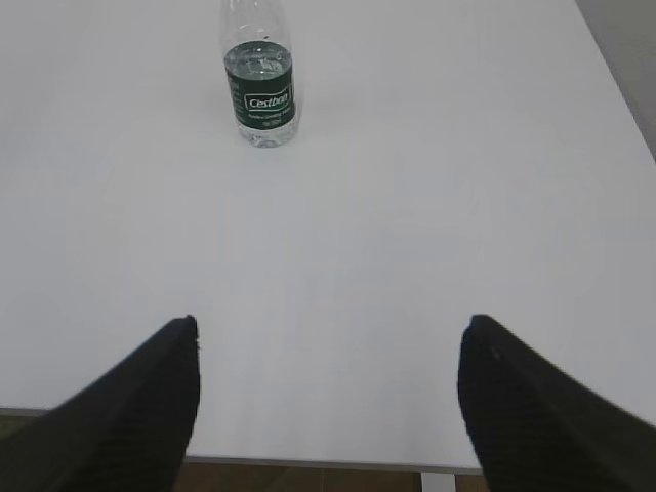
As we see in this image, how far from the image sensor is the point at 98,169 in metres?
0.467

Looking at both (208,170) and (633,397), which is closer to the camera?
(633,397)

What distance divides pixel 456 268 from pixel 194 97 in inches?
12.73

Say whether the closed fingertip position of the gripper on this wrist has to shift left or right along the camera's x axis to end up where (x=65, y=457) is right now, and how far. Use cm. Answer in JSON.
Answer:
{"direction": "left", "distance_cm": 3.3}

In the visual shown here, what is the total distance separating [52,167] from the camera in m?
0.469

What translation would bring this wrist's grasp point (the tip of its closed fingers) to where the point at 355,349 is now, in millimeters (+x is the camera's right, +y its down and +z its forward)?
(19, 60, 235)

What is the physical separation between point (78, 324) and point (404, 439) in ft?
0.800

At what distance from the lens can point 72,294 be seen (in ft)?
1.264

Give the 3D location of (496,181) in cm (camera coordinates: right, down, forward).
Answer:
(14.9, -4.1, 45.2)

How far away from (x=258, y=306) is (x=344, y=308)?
6.5cm

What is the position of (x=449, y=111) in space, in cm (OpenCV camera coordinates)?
(12.1, -11.8, 51.2)

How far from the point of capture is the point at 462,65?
0.560 m

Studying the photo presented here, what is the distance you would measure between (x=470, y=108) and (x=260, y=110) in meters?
0.217

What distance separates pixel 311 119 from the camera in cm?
50.8

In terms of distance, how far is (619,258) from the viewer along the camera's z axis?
39.9 cm

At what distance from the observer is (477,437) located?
10.9 centimetres

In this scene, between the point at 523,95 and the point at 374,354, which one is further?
the point at 523,95

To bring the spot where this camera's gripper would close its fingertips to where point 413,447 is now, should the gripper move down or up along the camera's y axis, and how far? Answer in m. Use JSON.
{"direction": "down", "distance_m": 0.111}

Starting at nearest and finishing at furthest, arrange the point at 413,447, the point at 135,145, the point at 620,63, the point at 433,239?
the point at 413,447 → the point at 433,239 → the point at 135,145 → the point at 620,63

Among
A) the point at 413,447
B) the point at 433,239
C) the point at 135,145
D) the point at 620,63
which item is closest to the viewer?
the point at 413,447

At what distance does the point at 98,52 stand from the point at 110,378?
23.08 inches

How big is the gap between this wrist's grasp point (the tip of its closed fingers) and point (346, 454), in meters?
0.224

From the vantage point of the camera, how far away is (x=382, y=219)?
0.427 metres

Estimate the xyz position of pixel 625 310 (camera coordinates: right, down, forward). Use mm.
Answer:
(216, 60, 372)

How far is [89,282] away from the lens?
1.285ft

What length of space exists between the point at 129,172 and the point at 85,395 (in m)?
0.414

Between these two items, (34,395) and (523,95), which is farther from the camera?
(523,95)
